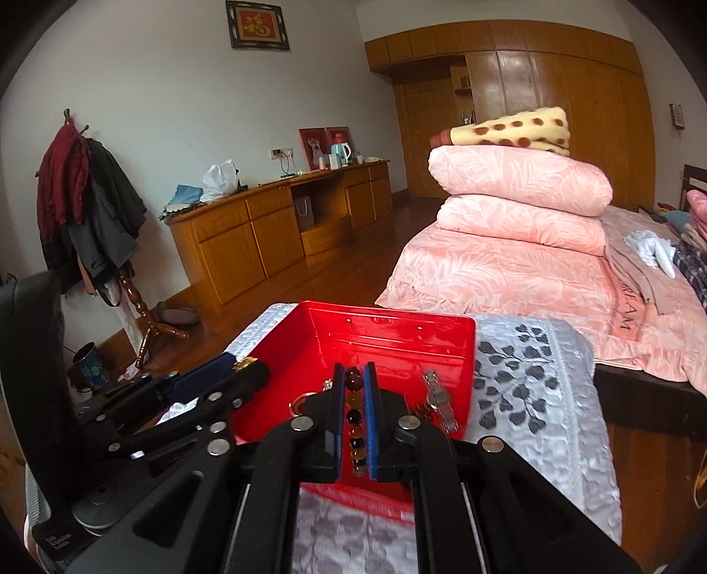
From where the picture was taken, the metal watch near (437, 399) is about 0.9 ft away.
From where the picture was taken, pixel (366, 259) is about 6.5 ft away.
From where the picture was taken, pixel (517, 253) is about 2.3 ft away.
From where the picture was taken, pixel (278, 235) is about 5.8 ft away.
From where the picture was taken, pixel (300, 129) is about 7.3 ft away.
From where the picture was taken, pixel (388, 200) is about 9.3 ft away.
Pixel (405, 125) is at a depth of 11.3 ft.
